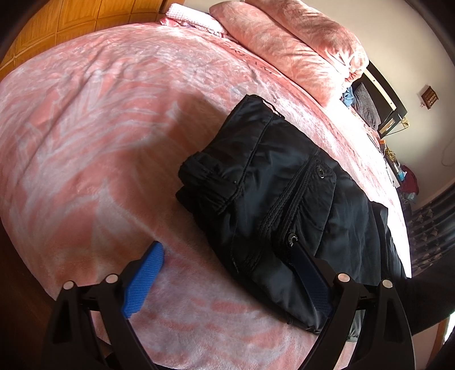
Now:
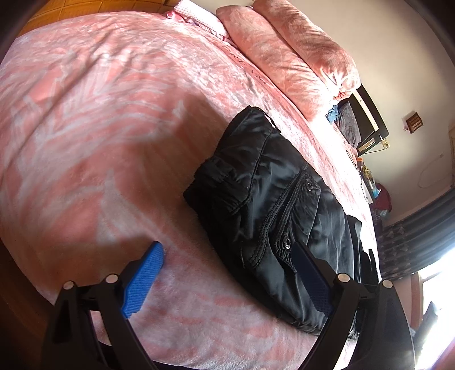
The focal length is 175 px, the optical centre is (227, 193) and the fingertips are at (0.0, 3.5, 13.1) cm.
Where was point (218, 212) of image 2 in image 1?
[205, 211]
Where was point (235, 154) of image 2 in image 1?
[225, 147]
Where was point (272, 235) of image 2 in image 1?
[276, 233]
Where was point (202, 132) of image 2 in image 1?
[200, 129]
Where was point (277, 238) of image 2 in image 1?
[281, 237]
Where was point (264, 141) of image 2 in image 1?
[262, 129]
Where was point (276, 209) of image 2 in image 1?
[281, 202]
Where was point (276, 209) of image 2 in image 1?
[281, 203]
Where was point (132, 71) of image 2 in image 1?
[124, 82]
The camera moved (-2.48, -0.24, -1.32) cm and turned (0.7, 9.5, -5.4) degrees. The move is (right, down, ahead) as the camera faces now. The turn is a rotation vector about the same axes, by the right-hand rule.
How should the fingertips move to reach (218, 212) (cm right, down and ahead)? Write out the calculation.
In image 1: (205, 211)
Lens distortion: small
Without the rotation = (205, 211) rotated by (-0.7, -9.5, 5.4) degrees = (173, 210)
Parallax in x = 173 - 218 = -45 px
Pixels from centre = 173 - 227 = -54 px
Depth = (focal length * move right - pixels from centre * move ahead) / parallax = (175 * (-2.48) - (-54) * (-1.32)) / (-45) = (-434 - 71.28) / (-45) = -505.28 / (-45) = 11.2 cm
Right of the camera = (x - centre x) * depth / focal length = (218 - 227) * 11.2 / 175 = -0.6 cm
Down from the camera = (y - centre y) * depth / focal length = (212 - 193) * 11.2 / 175 = 1.2 cm
Offset = (right, down, depth) - fingertips = (-0.6, 1.2, 11.2) - (0.0, 3.5, 13.1) = (-0.6, -2.3, -1.9) cm
Between the fingers? no
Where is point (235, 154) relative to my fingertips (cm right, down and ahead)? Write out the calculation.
In image 1: (225, 147)
Lens distortion: small
Without the rotation = (225, 147) rotated by (-0.7, -9.5, 5.4) degrees = (200, 147)
Parallax in x = 200 - 235 = -35 px
Pixels from centre = 200 - 227 = -27 px
Depth = (focal length * move right - pixels from centre * move ahead) / parallax = (175 * (-2.48) - (-27) * (-1.32)) / (-35) = (-434 - 35.64) / (-35) = -469.64 / (-35) = 13.4 cm
Right of the camera = (x - centre x) * depth / focal length = (235 - 227) * 13.4 / 175 = 0.6 cm
Down from the camera = (y - centre y) * depth / focal length = (154 - 193) * 13.4 / 175 = -3.0 cm
Offset = (right, down, depth) - fingertips = (0.6, -3.0, 13.4) - (0.0, 3.5, 13.1) = (0.6, -6.5, 0.3) cm
Between the fingers? no
